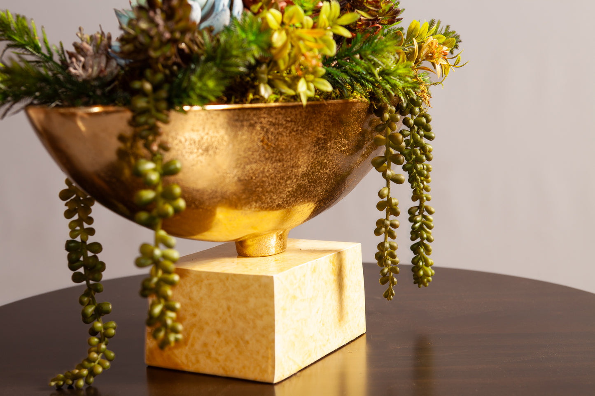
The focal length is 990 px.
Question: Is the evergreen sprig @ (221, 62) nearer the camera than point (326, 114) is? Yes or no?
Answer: Yes

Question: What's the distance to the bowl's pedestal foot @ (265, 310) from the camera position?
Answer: The bowl's pedestal foot @ (265, 310) sits 99.5 cm from the camera.

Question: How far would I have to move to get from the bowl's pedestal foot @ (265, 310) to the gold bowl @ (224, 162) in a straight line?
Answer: The real-world distance between the bowl's pedestal foot @ (265, 310) and the gold bowl @ (224, 162) is approximately 16.2 cm.

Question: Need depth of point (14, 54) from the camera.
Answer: The z-distance from the camera to point (14, 54) is 95.2 cm.

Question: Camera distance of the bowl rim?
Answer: The camera is separated from the bowl rim by 89.8 cm.

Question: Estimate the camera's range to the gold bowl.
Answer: Seen from the camera, the gold bowl lies at a depth of 93.8 cm.

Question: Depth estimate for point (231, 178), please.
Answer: The range from the camera to point (231, 178) is 95.2 cm.

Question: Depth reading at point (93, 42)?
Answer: Seen from the camera, point (93, 42) lies at a depth of 92.0 cm.

